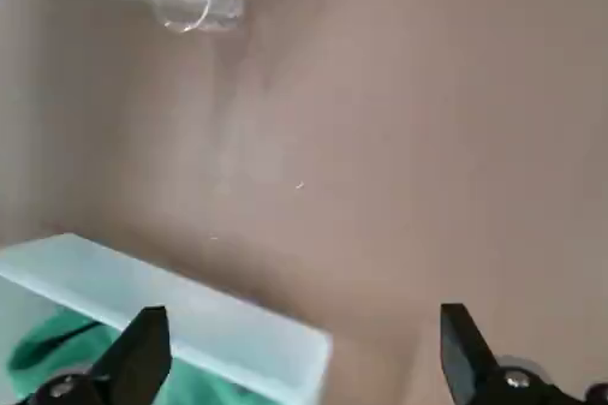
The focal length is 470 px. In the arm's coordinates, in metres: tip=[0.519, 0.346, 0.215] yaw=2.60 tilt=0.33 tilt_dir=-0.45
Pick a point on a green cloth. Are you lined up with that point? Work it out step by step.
Green cloth: pixel (195, 400)
Where the gripper would land: (414, 177)
Error right in the image ≈ -0.173 m
Error up in the image ≈ -0.190 m
Image right, in the arm's axes = (cos(yaw), sin(yaw)) = (cos(2.60), sin(2.60)) = (-0.857, 0.516)
Image up, in the arm's axes = (-sin(yaw), cos(yaw)) = (-0.516, -0.857)
Move = error right × image right + error up × image up = -0.173 × (-0.857, 0.516) + (-0.190) × (-0.516, -0.857) = (0.246, 0.074) m
New position = tip + move = (0.519, 0.346) + (0.246, 0.074) = (0.765, 0.420) m
Distance to move = √(0.246² + 0.074²) = 0.257 m
Lined up (within 0.02 m)? 0.257 ≥ 0.02, so no
